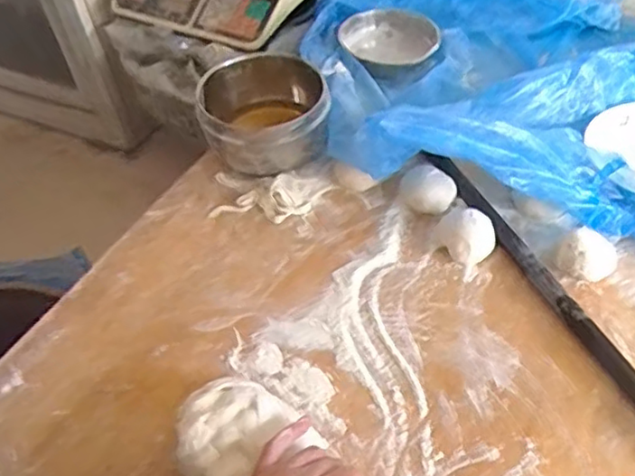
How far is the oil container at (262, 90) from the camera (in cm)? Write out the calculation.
Edge pixels: (195, 111), (329, 111)
Physical span: about 16.7 cm
Apparent span = 329 - 195 = 134 px
Focal length: about 640 px
Distance from the camera = focal length * physical span / apparent span = 640 * 16.7 / 134 = 79.8 cm
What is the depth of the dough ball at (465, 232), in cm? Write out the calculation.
Edge pixels: (448, 212), (487, 257)
Physical span: about 6.7 cm
Apparent span = sqrt((487 - 448)^2 + (257 - 212)^2) = 60 px
Distance from the camera = focal length * physical span / apparent span = 640 * 6.7 / 60 = 71.5 cm
